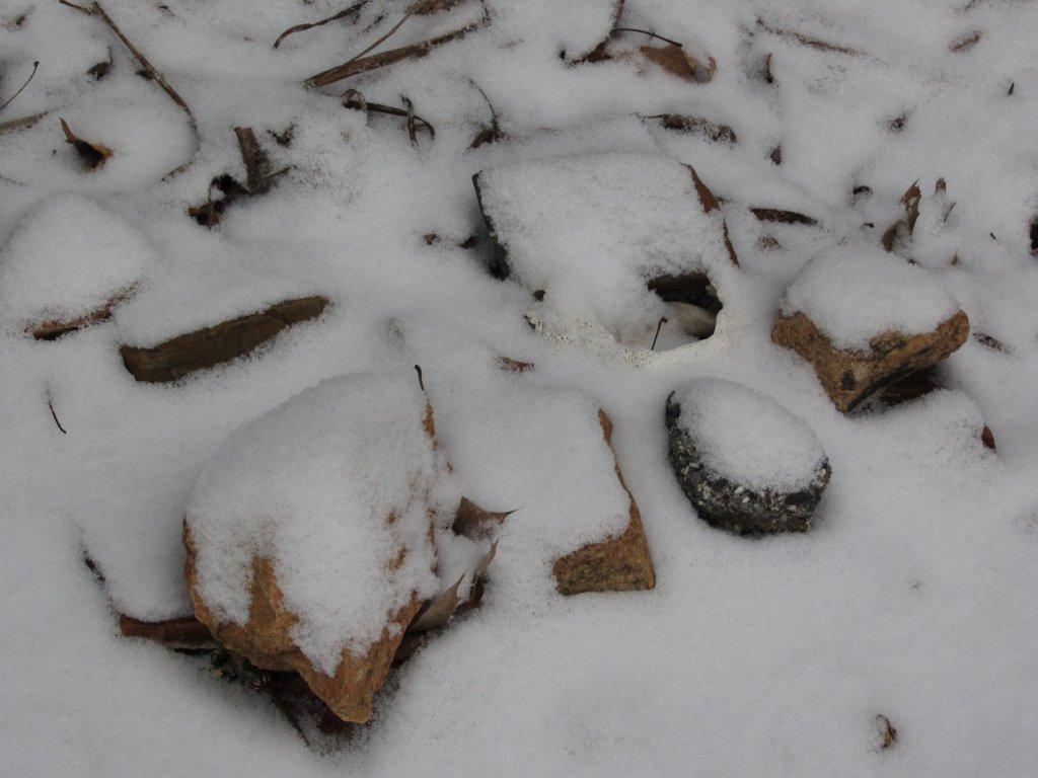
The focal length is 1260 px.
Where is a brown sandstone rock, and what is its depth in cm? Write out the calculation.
Pixel: (284, 649)
Opposite edges: (183, 574), (383, 683)
Size in the image = sqrt((383 - 183)^2 + (683 - 574)^2) = 228 px
Real size: about 14.4 cm
Distance from the camera = focal length * real size / size in the image = 1260 * 14.4 / 228 = 79.6 cm
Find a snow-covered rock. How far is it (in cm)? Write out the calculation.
Pixel: (324, 535)
Opposite edges: (284, 669), (368, 377)
Size in the image = sqrt((368 - 284)^2 + (669 - 377)^2) = 304 px
Real size: about 19.7 cm
Distance from the camera = focal length * real size / size in the image = 1260 * 19.7 / 304 = 81.7 cm
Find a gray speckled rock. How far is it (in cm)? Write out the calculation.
Pixel: (735, 493)
Opposite edges: (671, 450), (810, 521)
Size in the image = sqrt((810 - 671)^2 + (521 - 450)^2) = 156 px
Real size: about 11.3 cm
Distance from the camera = focal length * real size / size in the image = 1260 * 11.3 / 156 = 91.3 cm
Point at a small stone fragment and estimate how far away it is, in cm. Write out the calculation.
Pixel: (217, 341)
Opposite edges: (130, 371), (327, 302)
Size in the image = sqrt((327 - 130)^2 + (371 - 302)^2) = 209 px
Real size: about 15.4 cm
Distance from the camera = focal length * real size / size in the image = 1260 * 15.4 / 209 = 92.8 cm
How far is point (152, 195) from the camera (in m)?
1.006
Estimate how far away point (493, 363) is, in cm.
96.7
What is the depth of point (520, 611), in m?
0.871
